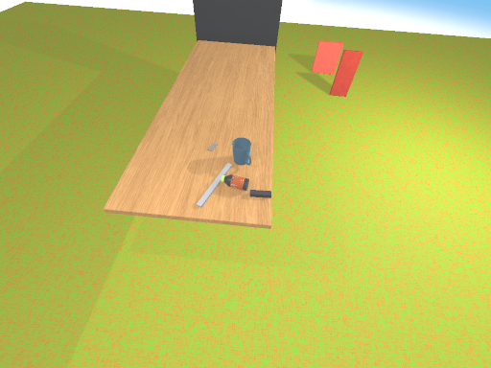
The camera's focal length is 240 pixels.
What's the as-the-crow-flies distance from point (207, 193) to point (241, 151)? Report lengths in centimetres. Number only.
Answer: 24.4
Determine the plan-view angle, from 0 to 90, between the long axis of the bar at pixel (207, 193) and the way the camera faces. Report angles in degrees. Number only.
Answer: 23
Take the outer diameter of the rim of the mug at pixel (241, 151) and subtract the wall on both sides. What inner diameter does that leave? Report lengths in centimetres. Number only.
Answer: 8.4
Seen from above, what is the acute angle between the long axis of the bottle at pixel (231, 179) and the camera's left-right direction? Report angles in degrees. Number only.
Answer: 16
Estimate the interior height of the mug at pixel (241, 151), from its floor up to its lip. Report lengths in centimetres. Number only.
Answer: 10.3
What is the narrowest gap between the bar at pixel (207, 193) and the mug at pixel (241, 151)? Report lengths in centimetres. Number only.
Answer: 2.4
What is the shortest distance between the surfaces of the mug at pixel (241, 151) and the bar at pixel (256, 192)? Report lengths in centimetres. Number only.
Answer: 13.5
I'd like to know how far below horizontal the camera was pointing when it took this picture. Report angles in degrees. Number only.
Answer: 50
